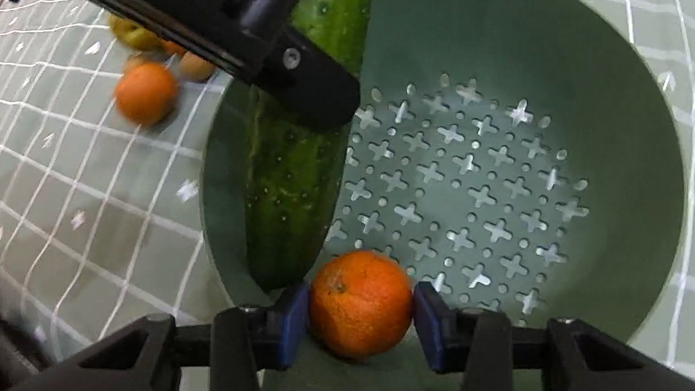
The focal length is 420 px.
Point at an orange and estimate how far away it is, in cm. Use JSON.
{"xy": [360, 295], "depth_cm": 13.3}
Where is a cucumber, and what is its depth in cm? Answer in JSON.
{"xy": [295, 166], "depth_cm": 13.1}
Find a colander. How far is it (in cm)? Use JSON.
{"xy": [516, 166], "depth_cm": 21.5}
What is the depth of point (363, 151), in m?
0.236
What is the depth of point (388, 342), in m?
0.132
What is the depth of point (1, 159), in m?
0.310
